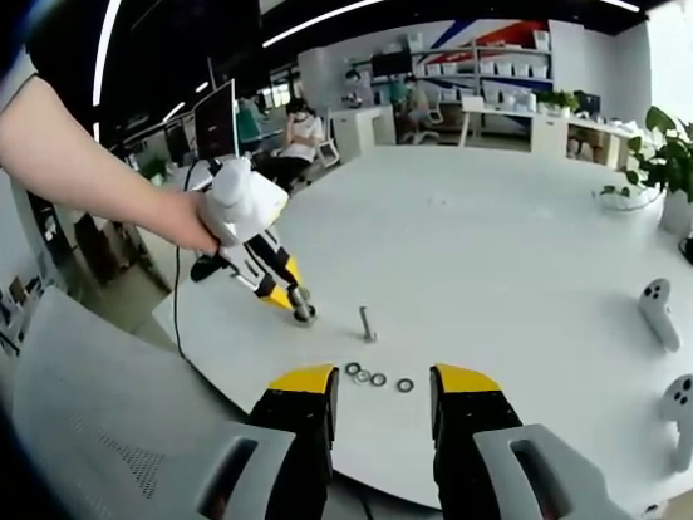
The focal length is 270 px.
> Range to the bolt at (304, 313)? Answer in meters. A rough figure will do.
0.37 meters
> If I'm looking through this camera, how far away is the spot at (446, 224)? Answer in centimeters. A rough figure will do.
53 centimeters
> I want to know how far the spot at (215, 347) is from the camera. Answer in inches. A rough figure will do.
15 inches
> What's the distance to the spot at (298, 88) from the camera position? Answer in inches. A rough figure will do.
208 inches
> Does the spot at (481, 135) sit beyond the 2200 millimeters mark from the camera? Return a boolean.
true
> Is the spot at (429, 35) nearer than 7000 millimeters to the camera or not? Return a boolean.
true
